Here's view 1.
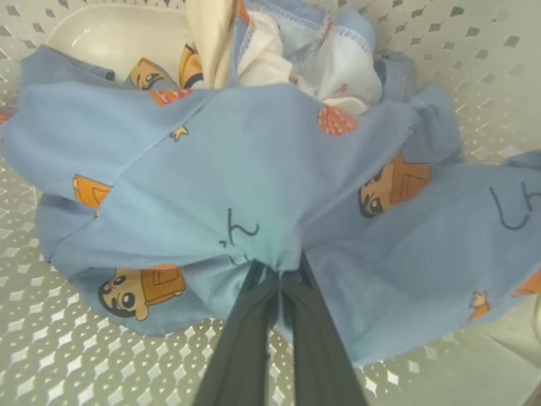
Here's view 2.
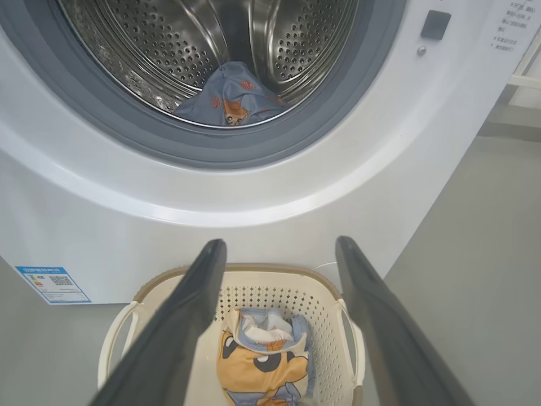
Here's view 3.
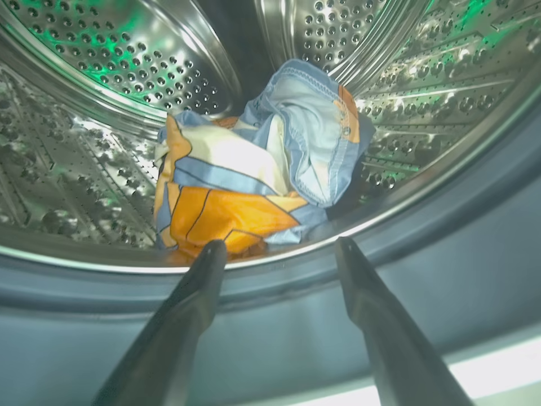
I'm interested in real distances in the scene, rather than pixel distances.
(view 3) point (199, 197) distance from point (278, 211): 5 cm
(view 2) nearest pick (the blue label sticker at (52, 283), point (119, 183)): point (119, 183)
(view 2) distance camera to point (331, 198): 33 cm
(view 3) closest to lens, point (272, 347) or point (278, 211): point (272, 347)
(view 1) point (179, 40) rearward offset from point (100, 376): 3 cm
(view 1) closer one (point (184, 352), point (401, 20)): point (401, 20)
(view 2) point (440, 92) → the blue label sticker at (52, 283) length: 55 cm
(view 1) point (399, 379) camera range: 13 cm
